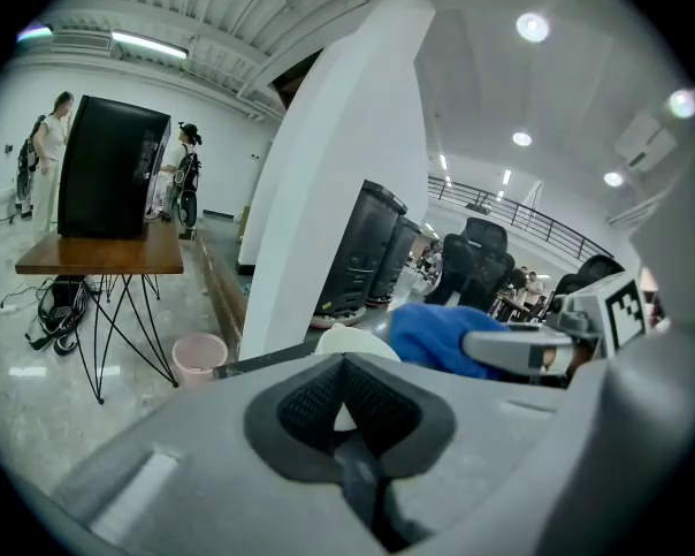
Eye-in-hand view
What distance separates the surface at [295, 281] from the camera, in m? Answer: 0.64 metres or so.
What's the depth to the surface at [207, 326], in m? Answer: Roughly 1.18 metres.
Can you tell if the surface at [201, 252] is closer to the camera than the surface at [227, 134]? Answer yes or no. Answer: yes
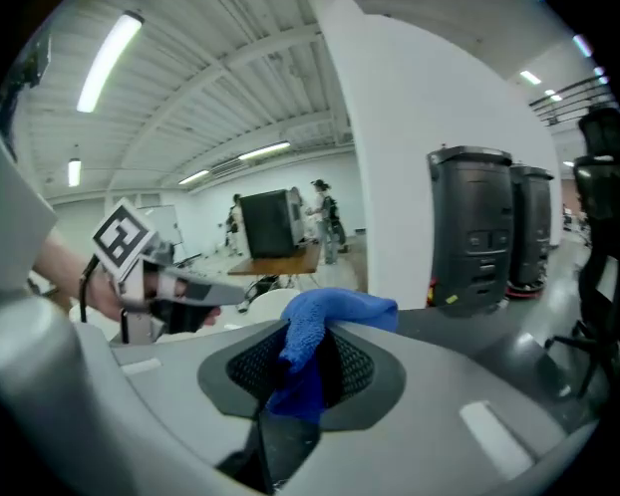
What distance separates the blue cloth near [318, 332] from the camera, in m? Answer: 0.09 metres or so.
What's the depth to the surface at [275, 279], in m? Answer: Roughly 2.16 metres.
Can you tell if the surface at [197, 239] is closer to the camera than the surface at [317, 143]? Answer yes or no. Answer: no
